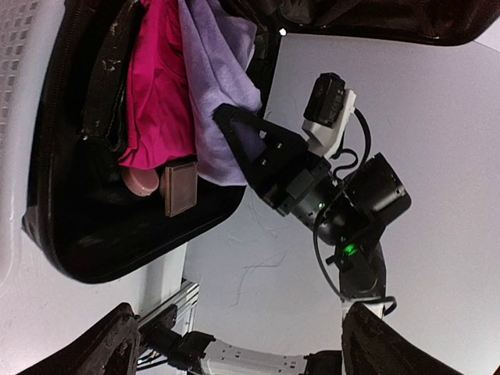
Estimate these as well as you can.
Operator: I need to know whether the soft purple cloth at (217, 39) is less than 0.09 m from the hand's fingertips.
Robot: no
